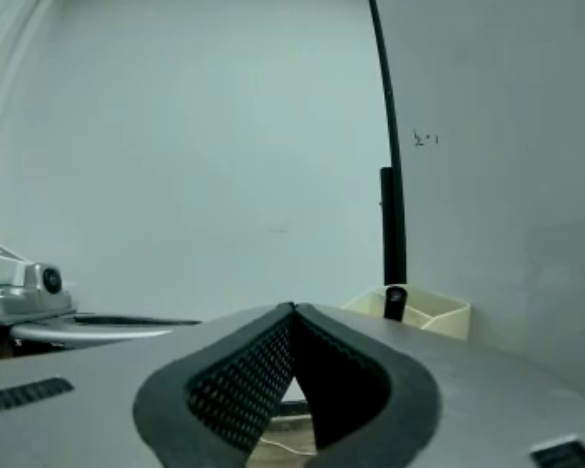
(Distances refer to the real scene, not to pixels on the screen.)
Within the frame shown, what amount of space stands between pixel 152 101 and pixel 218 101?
430 mm

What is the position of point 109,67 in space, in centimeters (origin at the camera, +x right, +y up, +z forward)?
(-128.0, 107.0, 124.9)

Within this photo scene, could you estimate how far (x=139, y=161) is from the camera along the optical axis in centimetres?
133.5

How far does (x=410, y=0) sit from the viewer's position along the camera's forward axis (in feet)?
0.84

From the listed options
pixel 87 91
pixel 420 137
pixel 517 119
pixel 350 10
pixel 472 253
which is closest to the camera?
pixel 517 119

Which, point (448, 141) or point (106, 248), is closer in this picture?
point (448, 141)

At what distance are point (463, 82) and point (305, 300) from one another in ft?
4.73

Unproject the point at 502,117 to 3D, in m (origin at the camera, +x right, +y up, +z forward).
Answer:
(0.203, 0.100, 0.183)

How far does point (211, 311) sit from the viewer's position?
1454 mm

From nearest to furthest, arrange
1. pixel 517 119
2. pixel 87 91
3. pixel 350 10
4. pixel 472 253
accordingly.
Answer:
pixel 517 119 < pixel 472 253 < pixel 87 91 < pixel 350 10

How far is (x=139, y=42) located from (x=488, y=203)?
2.09m

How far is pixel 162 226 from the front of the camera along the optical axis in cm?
138.2

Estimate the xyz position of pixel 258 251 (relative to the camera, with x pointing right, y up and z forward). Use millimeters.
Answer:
(-198, -104, 1482)

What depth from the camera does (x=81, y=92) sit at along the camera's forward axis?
122.8 cm

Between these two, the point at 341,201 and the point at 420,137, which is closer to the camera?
the point at 420,137

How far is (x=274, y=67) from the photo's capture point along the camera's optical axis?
1.44 metres

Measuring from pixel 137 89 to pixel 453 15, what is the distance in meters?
1.76

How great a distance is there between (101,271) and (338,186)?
154.5 centimetres

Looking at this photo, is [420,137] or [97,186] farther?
[97,186]

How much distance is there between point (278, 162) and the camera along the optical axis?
4.840ft

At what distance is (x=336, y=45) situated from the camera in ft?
4.95

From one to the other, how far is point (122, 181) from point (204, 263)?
27.50 inches

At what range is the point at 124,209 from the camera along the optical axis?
1338 millimetres
